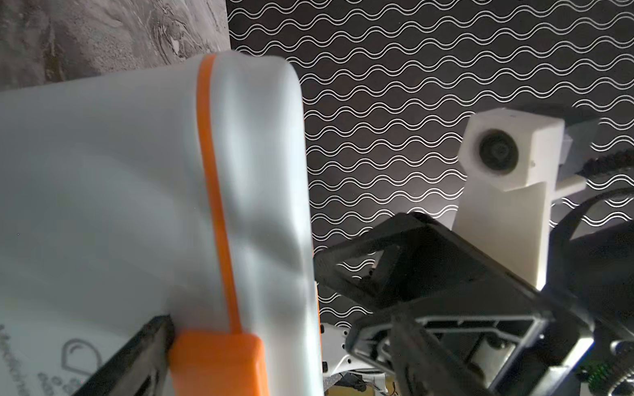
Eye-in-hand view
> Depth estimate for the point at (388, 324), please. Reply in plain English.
The distance between the lens and the point at (388, 324) is 14.0 cm.
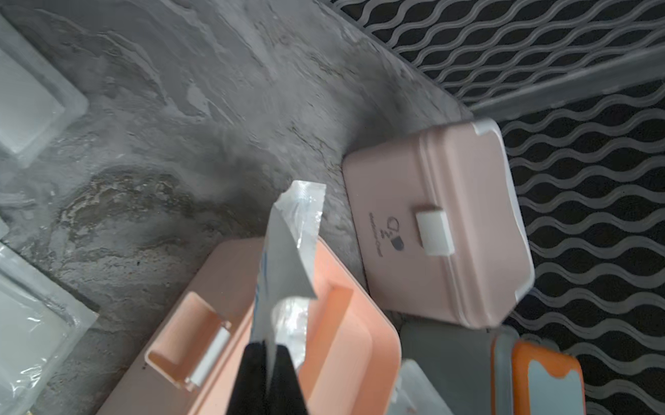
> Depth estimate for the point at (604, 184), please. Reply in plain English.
The distance between the lens and the point at (604, 184) is 71.0 cm.
